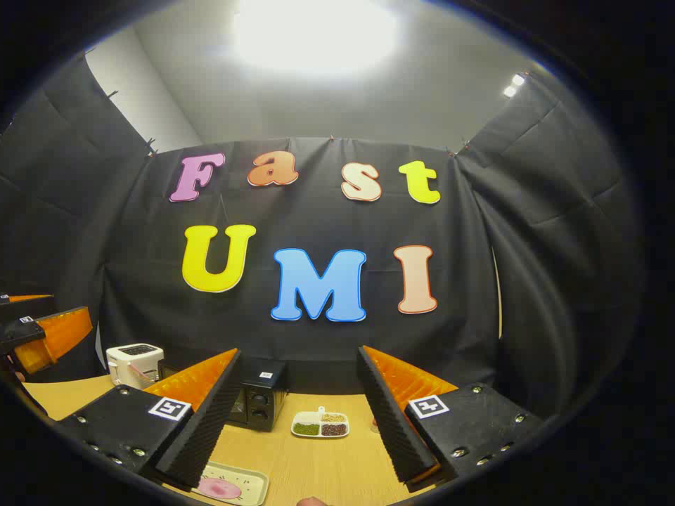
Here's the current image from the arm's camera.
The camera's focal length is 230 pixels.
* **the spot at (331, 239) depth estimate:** 87.6cm
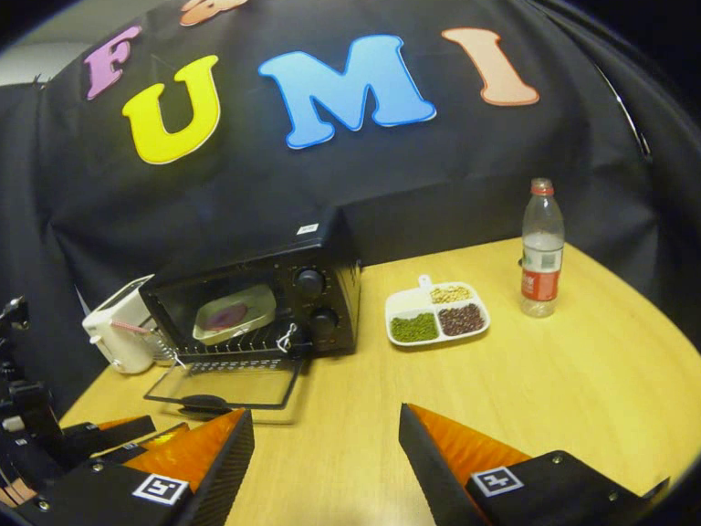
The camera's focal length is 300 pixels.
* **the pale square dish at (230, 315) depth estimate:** 41.7cm
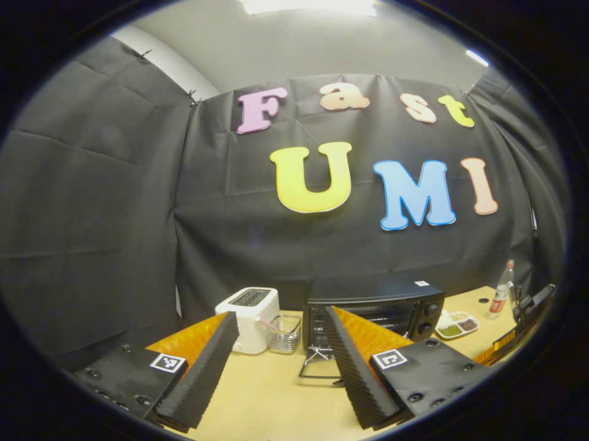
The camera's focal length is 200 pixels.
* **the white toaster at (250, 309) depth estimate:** 45.2cm
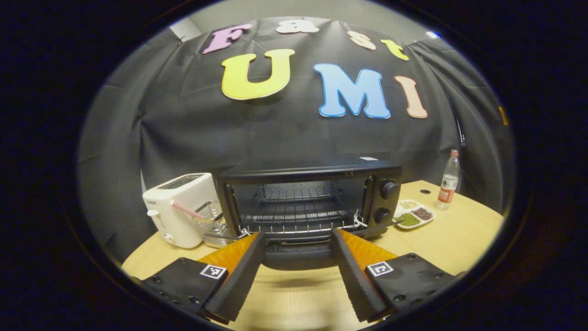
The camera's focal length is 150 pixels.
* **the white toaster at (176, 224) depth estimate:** 23.5cm
